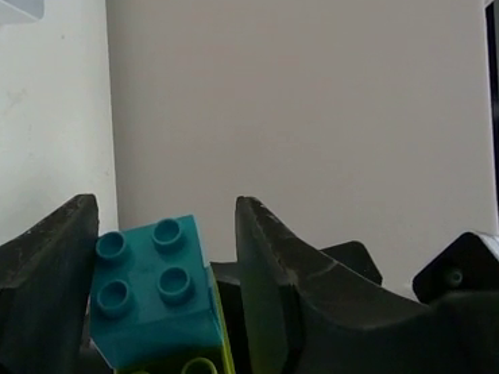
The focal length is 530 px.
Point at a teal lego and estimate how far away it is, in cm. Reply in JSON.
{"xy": [154, 303], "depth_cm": 13.5}
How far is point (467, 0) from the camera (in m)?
0.762
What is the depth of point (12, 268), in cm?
9.2
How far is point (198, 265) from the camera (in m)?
0.141
